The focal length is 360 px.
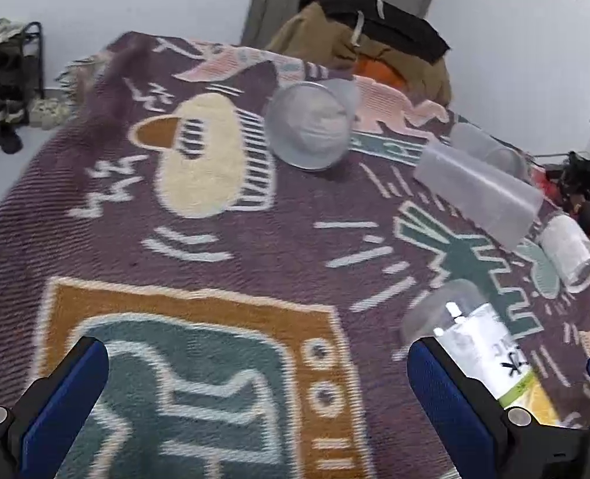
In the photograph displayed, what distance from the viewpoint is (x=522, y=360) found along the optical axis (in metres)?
0.177

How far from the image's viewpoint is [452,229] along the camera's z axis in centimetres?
36.9

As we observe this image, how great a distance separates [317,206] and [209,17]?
1559 mm

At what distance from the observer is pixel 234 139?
0.352m

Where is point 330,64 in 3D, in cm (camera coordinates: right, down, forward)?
(12.3, -55.3, 104.3)

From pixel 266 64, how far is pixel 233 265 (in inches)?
14.15

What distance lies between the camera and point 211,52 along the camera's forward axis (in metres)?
0.450

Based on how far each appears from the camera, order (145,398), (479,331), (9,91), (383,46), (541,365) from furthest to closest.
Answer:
(9,91) > (383,46) > (541,365) > (479,331) > (145,398)

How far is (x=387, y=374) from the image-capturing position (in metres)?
0.216

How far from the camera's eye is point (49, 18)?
117.9 centimetres

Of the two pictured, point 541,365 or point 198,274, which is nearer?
point 198,274

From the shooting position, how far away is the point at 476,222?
38.7 cm

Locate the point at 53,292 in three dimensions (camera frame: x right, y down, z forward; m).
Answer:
(-0.138, 0.032, 0.171)

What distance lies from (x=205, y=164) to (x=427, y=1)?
187.5cm

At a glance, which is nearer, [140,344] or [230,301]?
[140,344]

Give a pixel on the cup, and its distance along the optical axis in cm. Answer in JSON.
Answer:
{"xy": [480, 343], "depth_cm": 18.3}

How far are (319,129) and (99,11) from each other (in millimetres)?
1627

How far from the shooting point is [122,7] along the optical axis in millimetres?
1271
